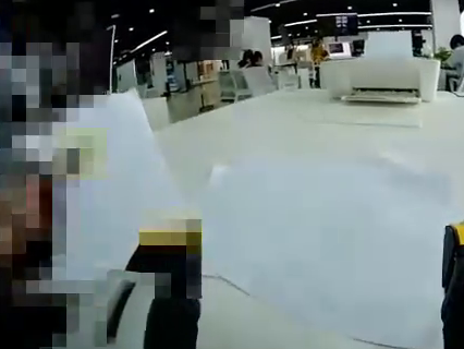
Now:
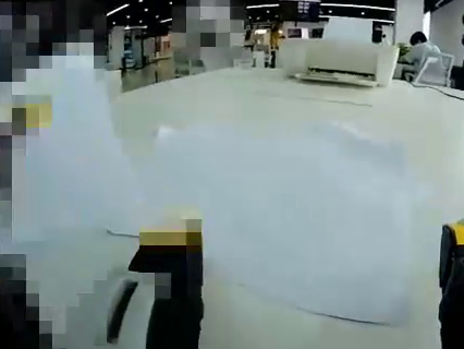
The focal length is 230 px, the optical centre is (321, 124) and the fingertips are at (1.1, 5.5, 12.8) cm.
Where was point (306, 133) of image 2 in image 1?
[353, 166]
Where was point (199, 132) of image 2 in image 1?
[251, 168]
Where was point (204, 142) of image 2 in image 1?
[256, 180]
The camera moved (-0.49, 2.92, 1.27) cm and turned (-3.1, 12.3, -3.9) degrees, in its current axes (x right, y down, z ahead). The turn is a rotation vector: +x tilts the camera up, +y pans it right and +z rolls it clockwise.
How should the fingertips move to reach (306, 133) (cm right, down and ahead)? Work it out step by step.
Same point in image 1: (353, 166)
Lens distortion: small
With the camera's turn undone = (353, 166) rotated by (3.1, -12.3, 3.9) degrees = (301, 153)
Disparity in y = 153 - 133 = 20 px
Pixels from centre = 153 - 124 = 29 px
Depth = (focal length * move down - pixels from centre * move ahead) / disparity = (230 * 2.92 - 29 * 1.27) / 20 = (671.6 - 36.83) / 20 = 634.77 / 20 = 31.7 cm
Right of the camera = (x - centre x) * depth / focal length = (306 - 321) * 31.7 / 230 = -2.1 cm
Down from the camera = (y - centre y) * depth / focal length = (133 - 124) * 31.7 / 230 = 1.2 cm
Offset = (right, down, depth) - fingertips = (-2.1, 1.2, 31.7) - (1.1, 5.5, 12.8) = (-3.2, -4.3, 18.9) cm
Is that point where the fingertips would close? no
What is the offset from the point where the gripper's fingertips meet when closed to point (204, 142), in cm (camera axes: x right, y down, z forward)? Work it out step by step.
Same point in image 1: (256, 180)
Lens distortion: large, but it mostly cancels out here
With the camera's turn undone = (256, 180) rotated by (3.1, -12.3, 3.9) degrees = (196, 165)
Disparity in y = 165 - 142 = 23 px
Pixels from centre = 165 - 124 = 41 px
Depth = (focal length * move down - pixels from centre * move ahead) / disparity = (230 * 2.92 - 41 * 1.27) / 23 = (671.6 - 52.07) / 23 = 619.53 / 23 = 26.9 cm
Right of the camera ≈ -15.1 cm
Down from the camera ≈ 2.4 cm
Offset = (right, down, depth) - fingertips = (-15.1, 2.4, 26.9) - (1.1, 5.5, 12.8) = (-16.2, -3.1, 14.1) cm
Is that point where the fingertips would close? no
